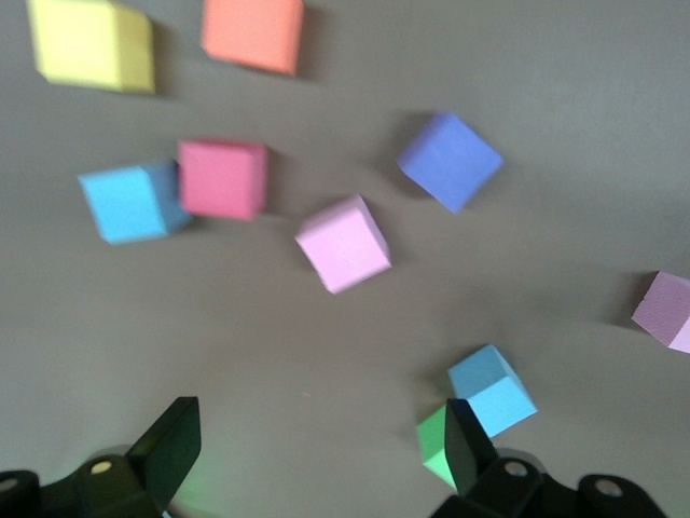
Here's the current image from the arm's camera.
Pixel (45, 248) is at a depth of 17.9 in.
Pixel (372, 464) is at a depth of 21.8 in.
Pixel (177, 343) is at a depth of 19.5 in.
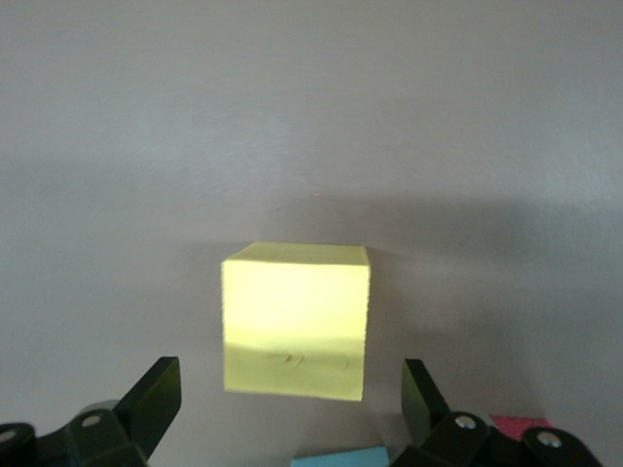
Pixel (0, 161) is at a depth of 8.9 in.
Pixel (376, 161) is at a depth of 8.2 in.
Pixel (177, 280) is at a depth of 8.9 in.
